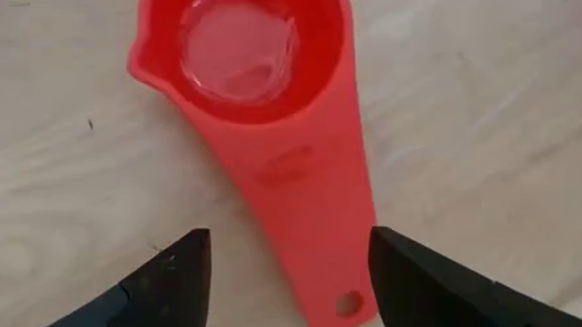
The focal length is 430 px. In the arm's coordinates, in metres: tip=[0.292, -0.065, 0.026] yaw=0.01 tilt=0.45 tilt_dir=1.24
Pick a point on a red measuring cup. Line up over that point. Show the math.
Red measuring cup: at (245, 51)
Going straight down, the gripper lands at: (264, 242)
Gap right in the picture ≈ -0.006 m
Gap up in the picture ≈ 0.063 m
Picture right, in the arm's axes = (cos(yaw), sin(yaw)) = (cos(0.01), sin(0.01)) = (1.000, 0.010)
Picture up, in the arm's axes = (-sin(yaw), cos(yaw)) = (-0.010, 1.000)
Move = gap right * picture right + gap up * picture up = -0.006 * (1.000, 0.010) + 0.063 * (-0.010, 1.000) = (-0.007, 0.063) m
Target = tip + move = (0.292, -0.065) + (-0.007, 0.063) = (0.285, -0.002) m
Length of the move = sqrt((-0.007)^2 + 0.063^2) = 0.063 m
Lined up before the move (within 0.02 m)? 0.063 >= 0.02, so no
